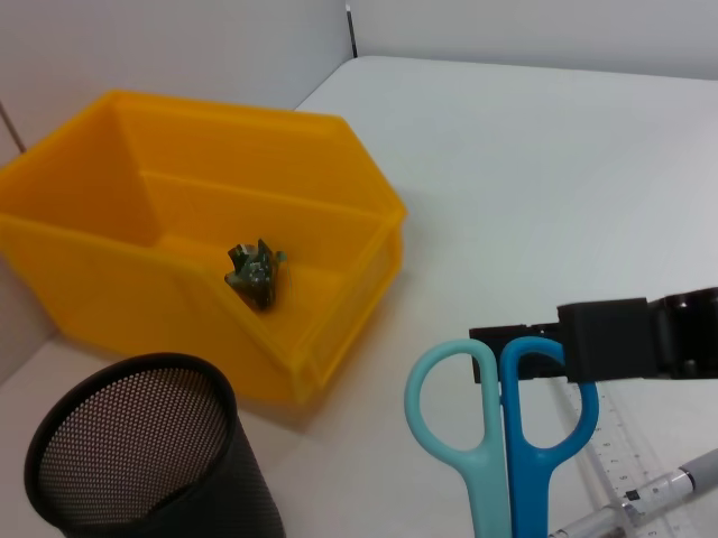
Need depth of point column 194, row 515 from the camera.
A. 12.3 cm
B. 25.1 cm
B
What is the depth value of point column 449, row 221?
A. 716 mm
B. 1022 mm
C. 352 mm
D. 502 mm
D
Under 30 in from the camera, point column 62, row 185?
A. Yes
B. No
A
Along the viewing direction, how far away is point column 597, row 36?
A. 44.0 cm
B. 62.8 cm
B
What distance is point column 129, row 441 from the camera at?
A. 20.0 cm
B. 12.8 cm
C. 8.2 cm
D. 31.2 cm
D
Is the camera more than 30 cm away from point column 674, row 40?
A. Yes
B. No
A
